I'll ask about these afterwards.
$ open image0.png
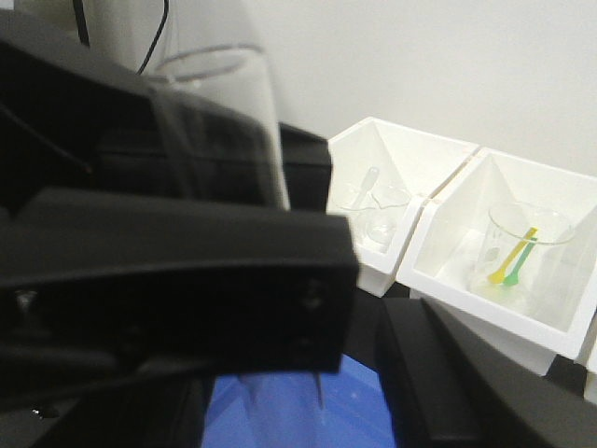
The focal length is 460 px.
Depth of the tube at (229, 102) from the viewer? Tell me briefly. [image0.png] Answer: Maybe 0.082 metres.
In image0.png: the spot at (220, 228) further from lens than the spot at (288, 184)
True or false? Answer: False
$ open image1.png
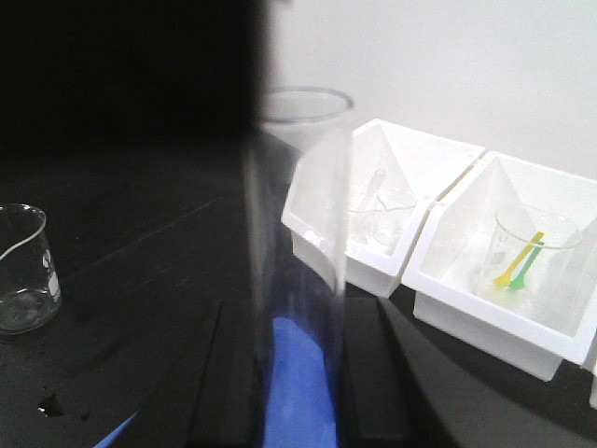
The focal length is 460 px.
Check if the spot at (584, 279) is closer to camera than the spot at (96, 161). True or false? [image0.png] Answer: False
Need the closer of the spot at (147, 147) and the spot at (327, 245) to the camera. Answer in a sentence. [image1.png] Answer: That's the spot at (327, 245).
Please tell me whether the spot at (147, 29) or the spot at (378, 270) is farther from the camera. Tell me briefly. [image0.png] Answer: Looks like the spot at (147, 29).
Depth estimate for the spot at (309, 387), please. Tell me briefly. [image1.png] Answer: Roughly 0.093 metres.
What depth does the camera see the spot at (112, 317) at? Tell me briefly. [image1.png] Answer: Maybe 0.469 metres.
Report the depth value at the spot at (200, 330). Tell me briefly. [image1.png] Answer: About 0.099 metres from the camera.
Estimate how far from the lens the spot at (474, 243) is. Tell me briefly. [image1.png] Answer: Depth: 0.572 metres.
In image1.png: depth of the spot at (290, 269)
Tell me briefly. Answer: About 0.096 metres from the camera.
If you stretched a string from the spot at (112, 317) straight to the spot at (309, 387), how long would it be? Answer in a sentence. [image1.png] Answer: That's roughly 0.428 metres.
